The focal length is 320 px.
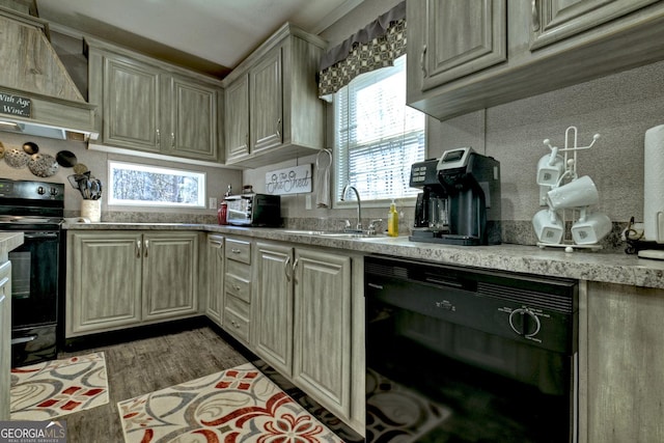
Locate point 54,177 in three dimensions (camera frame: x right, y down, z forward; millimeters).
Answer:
(-2417, -380, 2758)

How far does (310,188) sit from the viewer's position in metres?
2.70

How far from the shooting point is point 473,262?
96cm

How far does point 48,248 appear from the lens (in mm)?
2256

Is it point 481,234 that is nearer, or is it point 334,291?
point 481,234

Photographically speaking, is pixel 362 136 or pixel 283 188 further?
pixel 283 188

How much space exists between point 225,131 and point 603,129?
3135 millimetres

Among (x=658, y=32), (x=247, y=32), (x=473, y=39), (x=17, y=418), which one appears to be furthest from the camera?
(x=247, y=32)

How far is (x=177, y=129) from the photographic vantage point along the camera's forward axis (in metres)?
3.13

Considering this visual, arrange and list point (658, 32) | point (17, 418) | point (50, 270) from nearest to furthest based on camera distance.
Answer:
point (658, 32), point (17, 418), point (50, 270)

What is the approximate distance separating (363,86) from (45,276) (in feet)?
8.71

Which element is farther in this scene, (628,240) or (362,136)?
(362,136)

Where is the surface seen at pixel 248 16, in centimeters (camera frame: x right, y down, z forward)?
(-67, -166, 255)

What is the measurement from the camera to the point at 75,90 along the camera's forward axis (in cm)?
250

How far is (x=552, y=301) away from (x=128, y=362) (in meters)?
2.59

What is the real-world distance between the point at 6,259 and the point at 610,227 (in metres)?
2.10

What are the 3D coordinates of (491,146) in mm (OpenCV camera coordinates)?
(785, -368, 1562)

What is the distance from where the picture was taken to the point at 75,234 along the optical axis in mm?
2398

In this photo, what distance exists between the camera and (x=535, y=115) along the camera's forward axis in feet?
4.61

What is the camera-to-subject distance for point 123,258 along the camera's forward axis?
8.49 feet

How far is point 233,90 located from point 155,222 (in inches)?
62.2

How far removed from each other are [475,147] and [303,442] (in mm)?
1656

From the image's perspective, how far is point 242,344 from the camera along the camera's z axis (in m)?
2.39
